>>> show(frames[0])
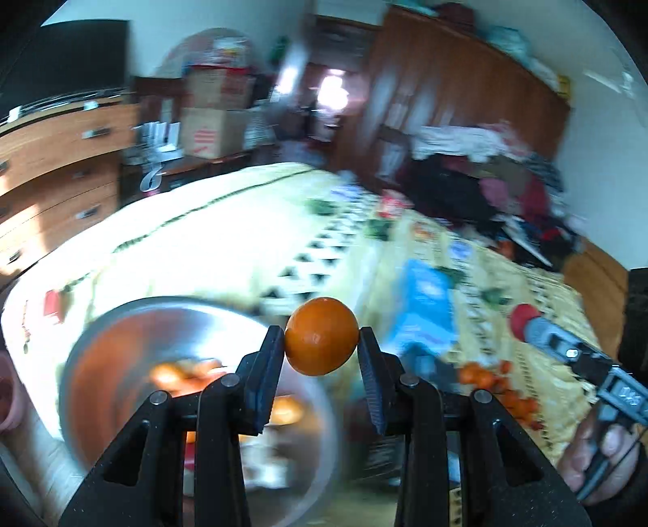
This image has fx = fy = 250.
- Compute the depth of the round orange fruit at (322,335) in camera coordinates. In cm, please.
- 11.6 cm
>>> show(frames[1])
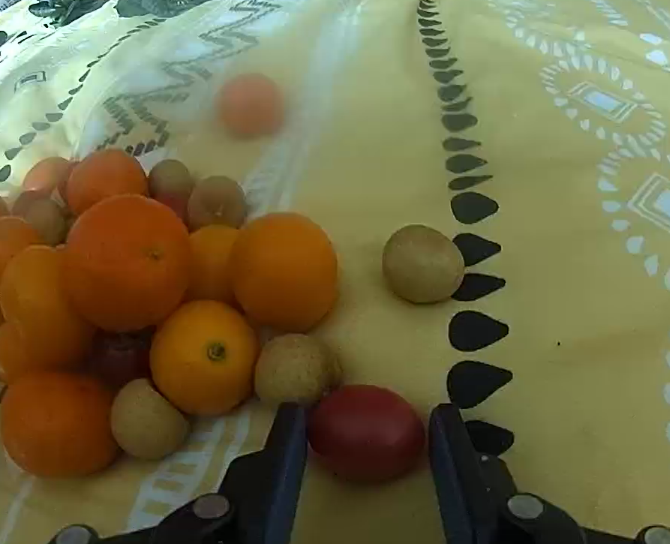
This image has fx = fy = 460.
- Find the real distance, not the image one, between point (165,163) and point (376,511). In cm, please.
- 18.2 cm
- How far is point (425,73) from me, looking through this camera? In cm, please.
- 25.6 cm
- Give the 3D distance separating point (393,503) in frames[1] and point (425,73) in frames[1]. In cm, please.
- 23.6 cm
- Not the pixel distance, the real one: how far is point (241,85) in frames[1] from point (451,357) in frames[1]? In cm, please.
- 18.8 cm
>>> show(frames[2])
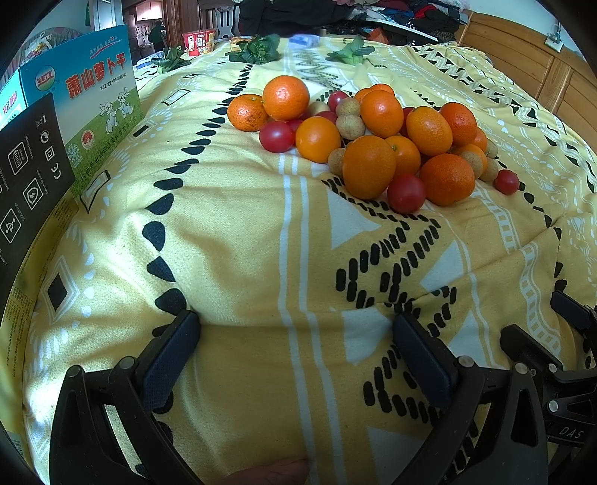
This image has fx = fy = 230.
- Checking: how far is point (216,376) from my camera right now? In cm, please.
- 7.4 cm
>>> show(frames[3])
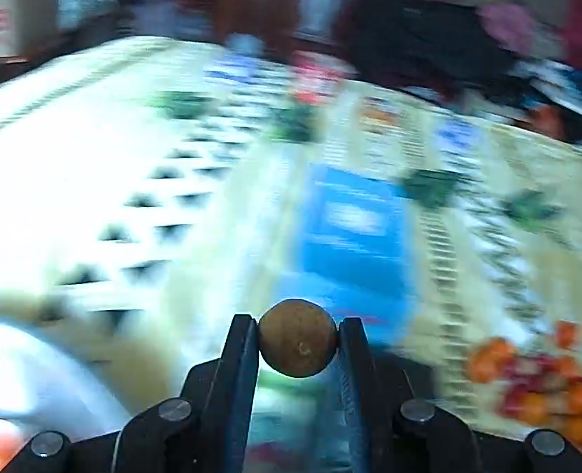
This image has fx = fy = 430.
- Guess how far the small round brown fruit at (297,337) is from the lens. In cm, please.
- 11.5 cm
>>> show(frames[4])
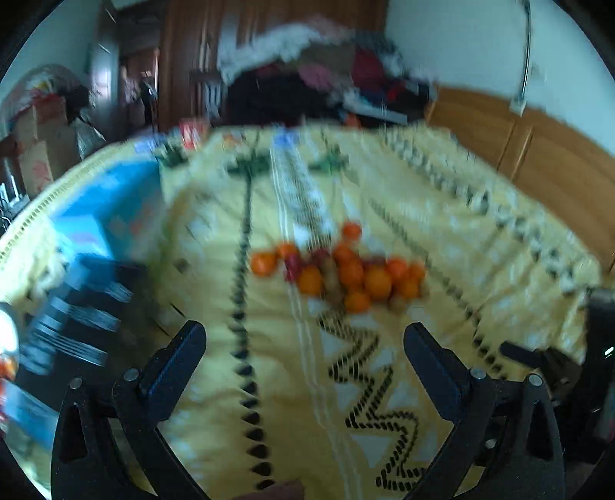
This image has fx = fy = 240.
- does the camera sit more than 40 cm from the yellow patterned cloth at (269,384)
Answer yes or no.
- No
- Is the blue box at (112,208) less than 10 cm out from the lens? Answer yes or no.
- No
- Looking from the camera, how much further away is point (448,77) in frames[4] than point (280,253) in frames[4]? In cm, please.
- 57.8 cm
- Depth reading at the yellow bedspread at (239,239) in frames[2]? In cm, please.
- 10.6 cm
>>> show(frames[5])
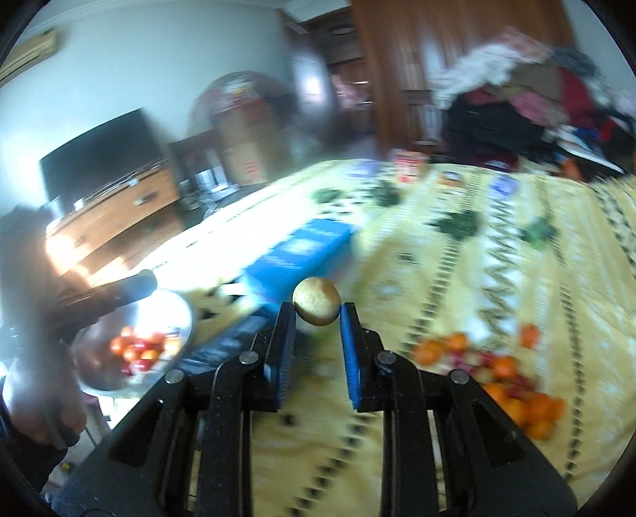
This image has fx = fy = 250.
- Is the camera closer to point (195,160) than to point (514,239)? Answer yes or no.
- No
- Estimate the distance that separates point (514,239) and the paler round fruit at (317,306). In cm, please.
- 65.0 cm
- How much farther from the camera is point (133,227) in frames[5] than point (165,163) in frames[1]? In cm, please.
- 88.4 cm
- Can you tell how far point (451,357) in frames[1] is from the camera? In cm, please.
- 12.9 cm
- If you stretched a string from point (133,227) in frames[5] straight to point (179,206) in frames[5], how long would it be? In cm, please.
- 37.8 cm
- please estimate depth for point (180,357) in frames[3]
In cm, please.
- 35.9 cm
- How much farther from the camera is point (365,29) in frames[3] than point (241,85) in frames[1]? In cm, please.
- 125.2 cm
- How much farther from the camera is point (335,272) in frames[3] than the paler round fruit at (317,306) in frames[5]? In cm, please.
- 17.0 cm
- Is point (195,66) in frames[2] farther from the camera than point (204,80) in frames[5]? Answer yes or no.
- No
